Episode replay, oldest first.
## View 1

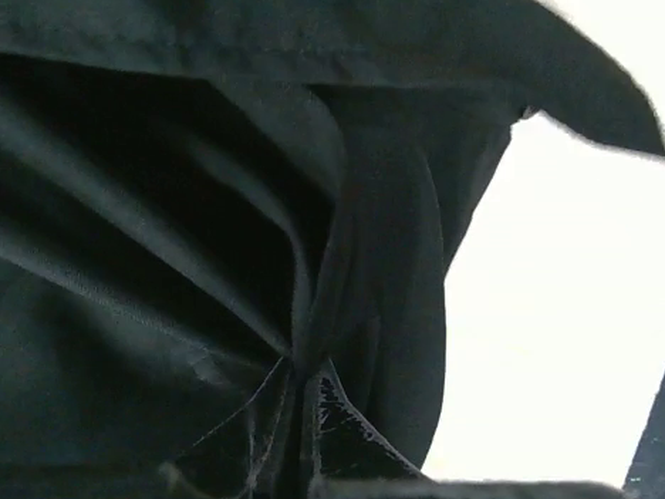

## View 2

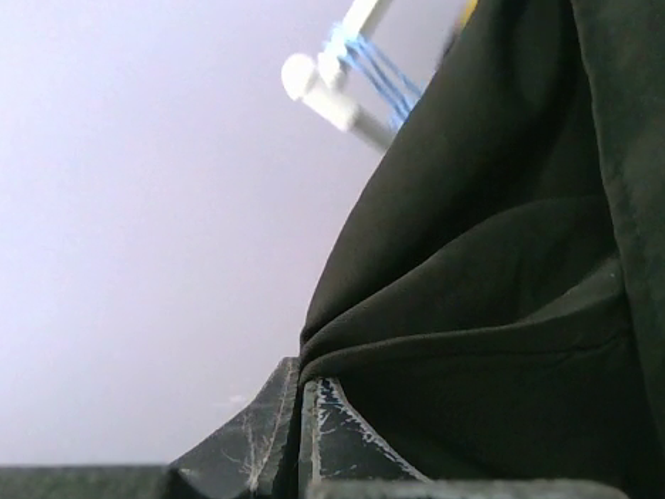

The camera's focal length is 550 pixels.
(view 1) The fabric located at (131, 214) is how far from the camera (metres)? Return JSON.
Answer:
{"estimate_m": 0.175}
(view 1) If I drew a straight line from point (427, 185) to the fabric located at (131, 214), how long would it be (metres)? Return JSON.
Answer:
{"estimate_m": 0.099}
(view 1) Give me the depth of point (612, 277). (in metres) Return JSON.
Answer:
{"estimate_m": 0.246}
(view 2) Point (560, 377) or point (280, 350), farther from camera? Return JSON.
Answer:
{"estimate": "point (280, 350)"}
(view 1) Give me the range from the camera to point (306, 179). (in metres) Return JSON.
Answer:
{"estimate_m": 0.189}
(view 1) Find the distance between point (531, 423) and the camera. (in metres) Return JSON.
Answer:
{"estimate_m": 0.306}
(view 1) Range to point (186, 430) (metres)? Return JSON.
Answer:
{"estimate_m": 0.206}
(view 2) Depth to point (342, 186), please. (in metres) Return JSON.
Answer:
{"estimate_m": 0.761}
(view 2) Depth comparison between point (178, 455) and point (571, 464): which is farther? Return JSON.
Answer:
{"estimate": "point (178, 455)"}
